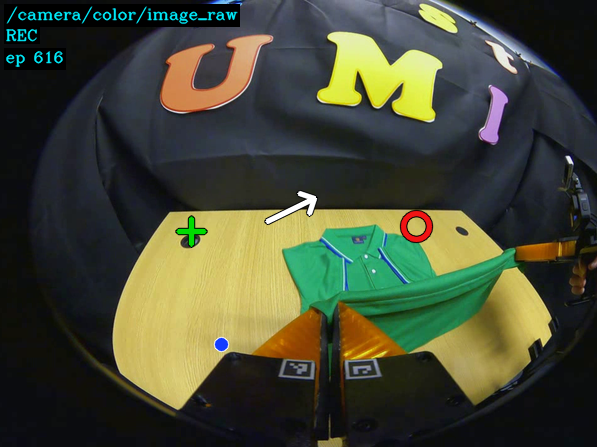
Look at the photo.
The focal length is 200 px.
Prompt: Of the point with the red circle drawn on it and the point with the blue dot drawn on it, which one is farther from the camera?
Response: the point with the red circle drawn on it

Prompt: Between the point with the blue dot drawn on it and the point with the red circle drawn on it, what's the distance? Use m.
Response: ~0.600 m

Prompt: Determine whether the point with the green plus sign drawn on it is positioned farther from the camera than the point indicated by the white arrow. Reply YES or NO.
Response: NO

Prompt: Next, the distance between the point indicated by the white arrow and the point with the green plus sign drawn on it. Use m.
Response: ~0.366 m

